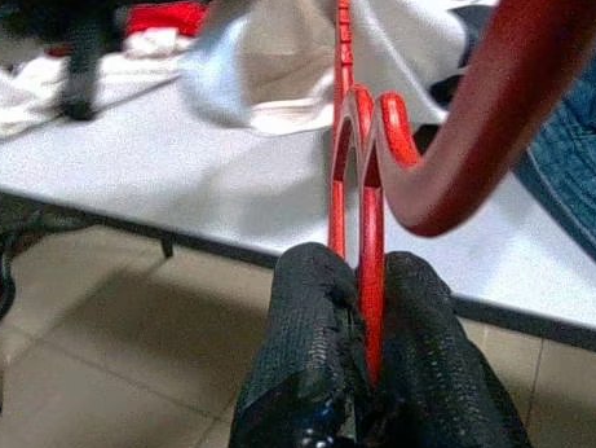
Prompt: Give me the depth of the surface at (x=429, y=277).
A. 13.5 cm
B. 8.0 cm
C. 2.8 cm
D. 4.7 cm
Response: B

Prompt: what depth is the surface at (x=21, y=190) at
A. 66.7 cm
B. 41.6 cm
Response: B

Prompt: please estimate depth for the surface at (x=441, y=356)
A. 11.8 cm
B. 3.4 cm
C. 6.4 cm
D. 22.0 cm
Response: C

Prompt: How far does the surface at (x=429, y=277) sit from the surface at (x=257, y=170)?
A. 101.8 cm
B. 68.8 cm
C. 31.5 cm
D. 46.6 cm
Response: C

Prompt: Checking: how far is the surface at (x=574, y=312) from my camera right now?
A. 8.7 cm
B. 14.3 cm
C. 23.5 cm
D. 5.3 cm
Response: C

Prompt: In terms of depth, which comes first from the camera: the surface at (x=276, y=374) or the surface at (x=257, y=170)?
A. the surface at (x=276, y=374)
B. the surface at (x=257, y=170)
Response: A

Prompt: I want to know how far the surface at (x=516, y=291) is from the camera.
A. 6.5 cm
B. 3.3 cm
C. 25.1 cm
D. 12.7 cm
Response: C

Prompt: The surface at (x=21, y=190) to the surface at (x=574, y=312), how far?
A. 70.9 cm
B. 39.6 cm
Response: B

